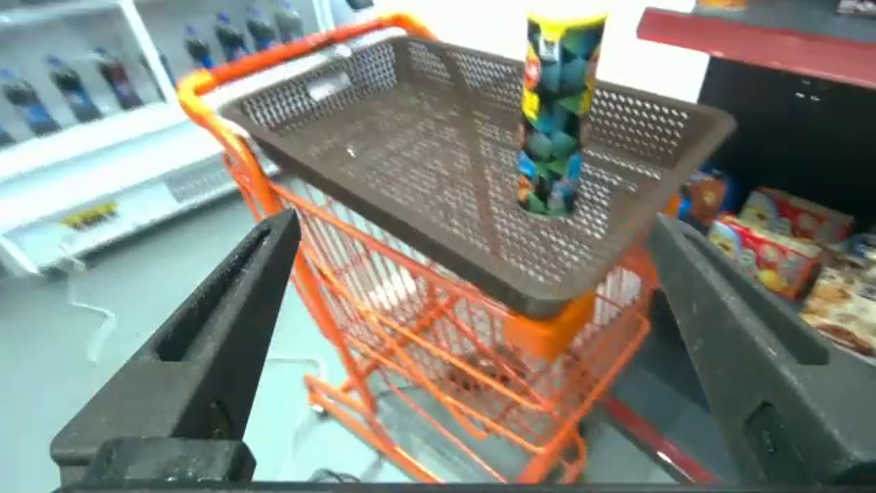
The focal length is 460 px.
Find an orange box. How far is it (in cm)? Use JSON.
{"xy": [776, 258], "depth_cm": 70.2}
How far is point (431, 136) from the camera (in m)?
0.654
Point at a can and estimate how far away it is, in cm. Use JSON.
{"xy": [564, 39], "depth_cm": 37.7}
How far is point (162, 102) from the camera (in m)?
1.607
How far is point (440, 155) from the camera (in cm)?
62.1
